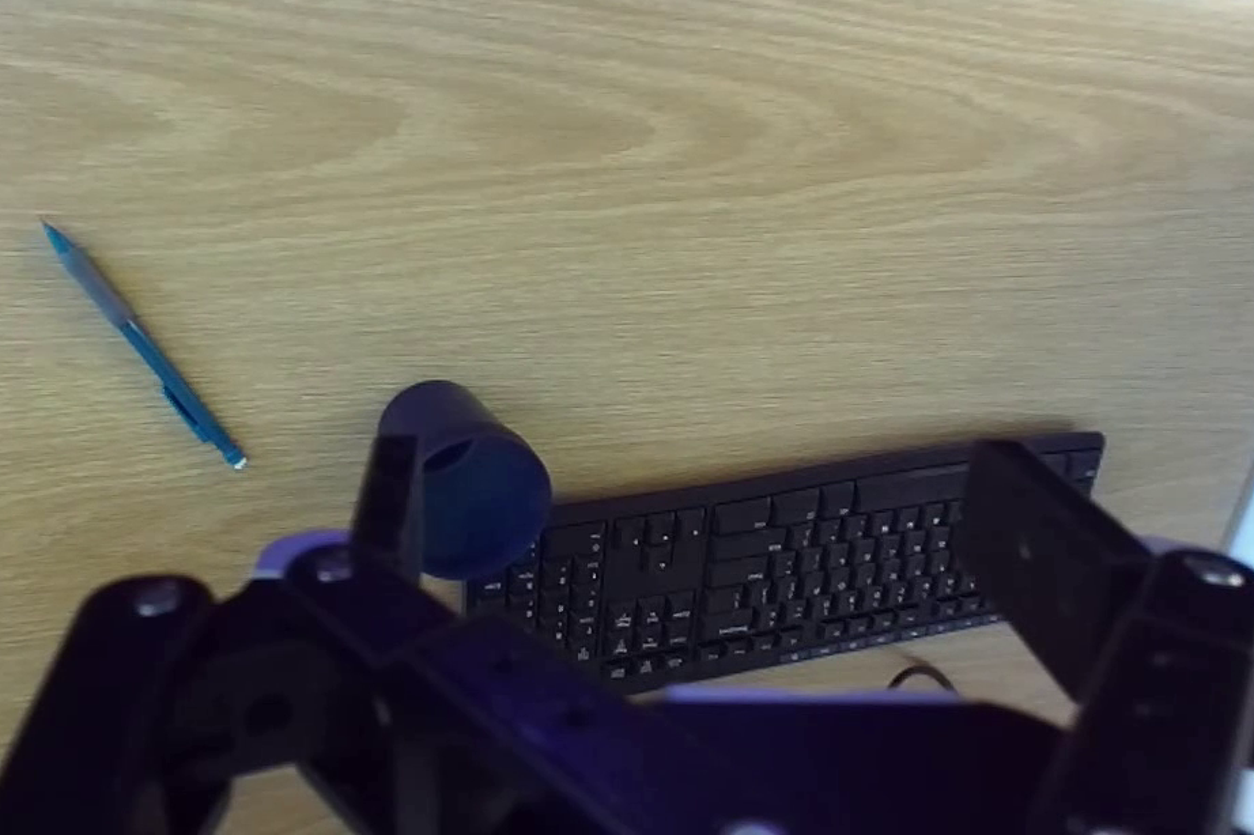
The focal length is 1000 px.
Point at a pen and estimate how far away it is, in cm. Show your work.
Position in the image: (182, 397)
Edges: (45, 220), (239, 469)
Apparent span = √((239 - 45)² + (469 - 220)²) = 316 px
Real span ≈ 14.4 cm
Depth = focal length × real span / apparent span = 1000 × 14.4 / 316 = 45.6 cm
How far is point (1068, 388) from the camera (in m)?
0.633
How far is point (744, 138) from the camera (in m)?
0.501
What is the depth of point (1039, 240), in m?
0.578
